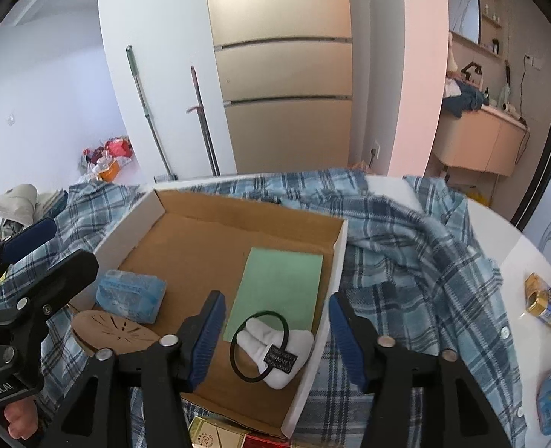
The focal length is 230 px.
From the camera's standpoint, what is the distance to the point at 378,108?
1.10m

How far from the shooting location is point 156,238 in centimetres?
26.0

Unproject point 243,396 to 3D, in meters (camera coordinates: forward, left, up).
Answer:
(0.136, 0.024, -0.127)

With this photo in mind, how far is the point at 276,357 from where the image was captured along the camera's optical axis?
13.3 centimetres

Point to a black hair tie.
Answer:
[238, 365]

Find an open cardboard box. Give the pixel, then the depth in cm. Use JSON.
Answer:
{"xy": [215, 245], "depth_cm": 24.5}

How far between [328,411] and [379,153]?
4.332ft

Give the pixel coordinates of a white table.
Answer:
(517, 249)

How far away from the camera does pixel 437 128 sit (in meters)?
0.95

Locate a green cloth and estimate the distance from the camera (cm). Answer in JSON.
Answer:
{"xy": [279, 286], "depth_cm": 19.7}

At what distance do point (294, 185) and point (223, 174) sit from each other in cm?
141.9

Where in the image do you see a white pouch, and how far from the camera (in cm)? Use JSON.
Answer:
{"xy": [279, 350], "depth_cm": 13.5}

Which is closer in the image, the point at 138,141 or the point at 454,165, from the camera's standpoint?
the point at 454,165

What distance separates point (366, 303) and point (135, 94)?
1.74 meters

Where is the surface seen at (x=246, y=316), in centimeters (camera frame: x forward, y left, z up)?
(18.3, 2.4, -7.7)

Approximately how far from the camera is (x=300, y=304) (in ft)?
0.61

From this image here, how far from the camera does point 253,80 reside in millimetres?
772

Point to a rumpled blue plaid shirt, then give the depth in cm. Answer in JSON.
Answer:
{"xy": [407, 256], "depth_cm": 20.1}

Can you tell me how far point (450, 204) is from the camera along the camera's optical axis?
0.24m

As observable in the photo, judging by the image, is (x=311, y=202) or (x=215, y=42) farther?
(x=215, y=42)

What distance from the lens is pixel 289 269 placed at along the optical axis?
207mm

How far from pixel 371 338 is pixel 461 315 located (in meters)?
0.13

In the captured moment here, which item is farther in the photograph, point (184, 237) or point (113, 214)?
point (113, 214)
